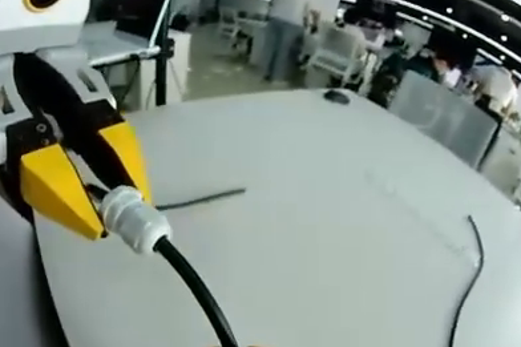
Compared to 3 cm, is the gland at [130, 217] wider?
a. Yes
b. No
b. No
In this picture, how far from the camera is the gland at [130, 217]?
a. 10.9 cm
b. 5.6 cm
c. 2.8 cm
a. 10.9 cm
